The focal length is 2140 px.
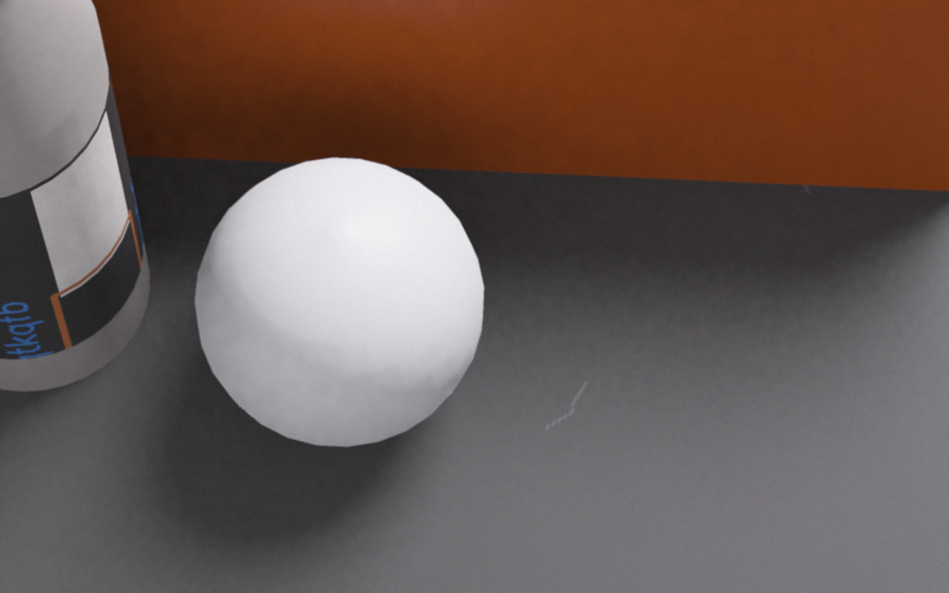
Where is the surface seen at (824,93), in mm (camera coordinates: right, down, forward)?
(72, -42, 440)

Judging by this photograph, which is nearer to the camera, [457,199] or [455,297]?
[455,297]

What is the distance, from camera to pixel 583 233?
46.5cm

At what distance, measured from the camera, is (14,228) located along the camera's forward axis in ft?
1.263

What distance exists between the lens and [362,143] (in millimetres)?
462

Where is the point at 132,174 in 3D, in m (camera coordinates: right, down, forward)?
(-0.075, -0.027, 0.467)

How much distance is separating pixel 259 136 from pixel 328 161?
0.050 metres

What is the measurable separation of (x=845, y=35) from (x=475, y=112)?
0.079 metres

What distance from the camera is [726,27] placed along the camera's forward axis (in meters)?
0.421

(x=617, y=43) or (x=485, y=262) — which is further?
(x=485, y=262)

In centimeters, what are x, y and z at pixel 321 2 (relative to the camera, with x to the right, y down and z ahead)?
(-3.0, -5.7, 41.7)

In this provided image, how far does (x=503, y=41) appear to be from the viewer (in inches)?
16.81

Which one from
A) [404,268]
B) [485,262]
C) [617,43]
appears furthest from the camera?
[485,262]

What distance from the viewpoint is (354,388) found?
1.311ft

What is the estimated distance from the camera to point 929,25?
41.8 centimetres

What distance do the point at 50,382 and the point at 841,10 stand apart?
0.578ft

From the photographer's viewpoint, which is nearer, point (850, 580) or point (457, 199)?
point (850, 580)

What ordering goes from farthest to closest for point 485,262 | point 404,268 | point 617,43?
point 485,262 → point 617,43 → point 404,268

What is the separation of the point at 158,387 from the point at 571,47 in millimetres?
110

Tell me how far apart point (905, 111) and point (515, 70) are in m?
0.082

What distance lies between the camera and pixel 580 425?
44.3 centimetres

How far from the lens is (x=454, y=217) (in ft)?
1.375

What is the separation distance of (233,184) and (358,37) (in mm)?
57
